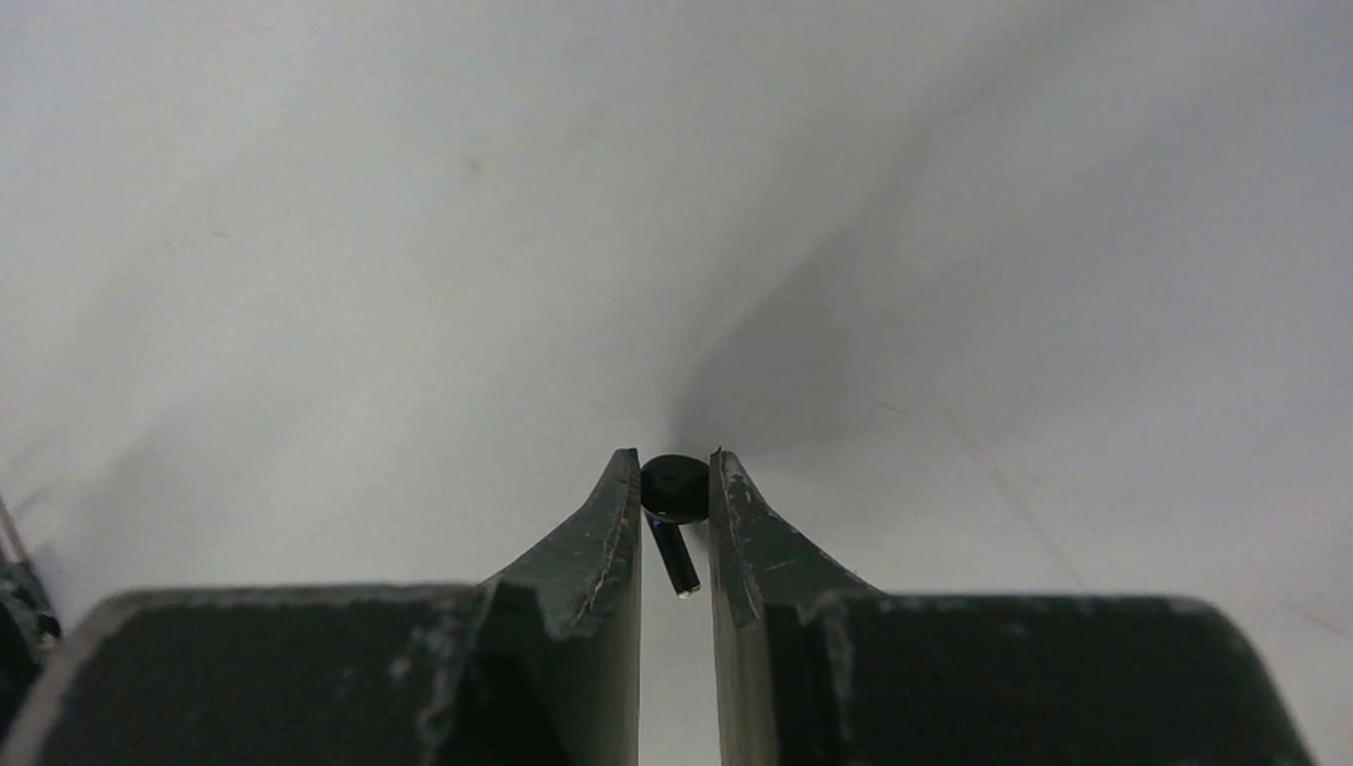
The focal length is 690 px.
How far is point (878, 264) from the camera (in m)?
0.14
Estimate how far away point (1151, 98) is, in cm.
12.3
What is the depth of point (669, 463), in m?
0.16
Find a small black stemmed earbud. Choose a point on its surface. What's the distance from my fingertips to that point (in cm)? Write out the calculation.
Where the fingertips would meet: pixel (679, 465), depth ≈ 14.9 cm
Small black stemmed earbud: pixel (674, 477), depth ≈ 15.7 cm
Ahead = object depth − fingertip depth = 15.7 − 14.9 = 0.8 cm
Right of the fingertips ≈ -0.1 cm
Down from the fingertips ≈ 0.4 cm
Distance = √(ahead² + right² + down²) = √(0.8² + (-0.1)² + 0.4²) = 0.9 cm
